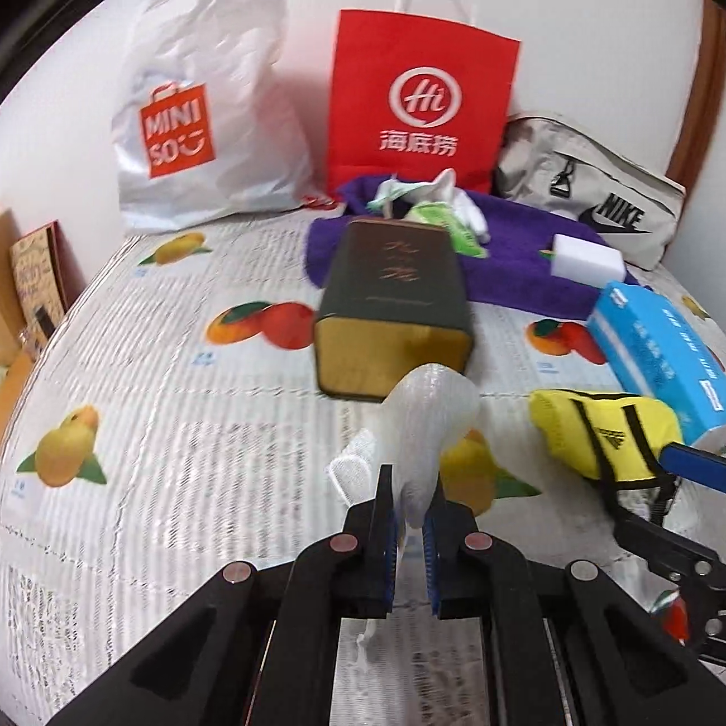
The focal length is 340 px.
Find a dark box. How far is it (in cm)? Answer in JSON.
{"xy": [396, 302], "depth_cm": 16.4}
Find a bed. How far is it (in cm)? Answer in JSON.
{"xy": [151, 436], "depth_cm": 15.9}
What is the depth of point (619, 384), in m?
0.249
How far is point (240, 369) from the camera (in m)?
0.201
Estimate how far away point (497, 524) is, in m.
0.161
